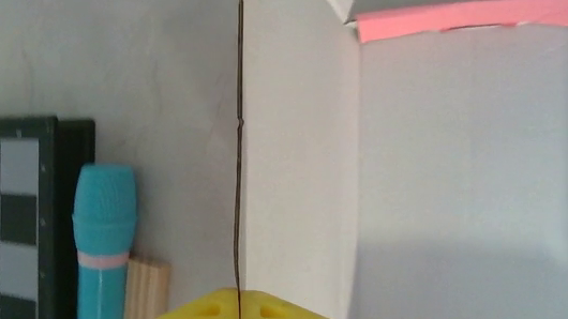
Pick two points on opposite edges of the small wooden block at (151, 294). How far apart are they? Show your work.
Physical size: about 3.3 cm
Endpoints: (125, 292), (169, 296)
Size in the image = sqrt((169 - 125)^2 + (296 - 292)^2) = 44 px
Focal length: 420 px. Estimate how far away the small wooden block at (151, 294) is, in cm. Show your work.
Depth = focal length * physical size / size in the image = 420 * 3.3 / 44 = 31.5 cm
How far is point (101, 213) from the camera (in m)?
0.29
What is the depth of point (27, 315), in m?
0.32
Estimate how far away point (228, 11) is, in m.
0.30
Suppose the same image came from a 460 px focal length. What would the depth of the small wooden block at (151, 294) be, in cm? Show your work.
Depth = focal length * physical size / size in the image = 460 * 3.3 / 44 = 34.5 cm
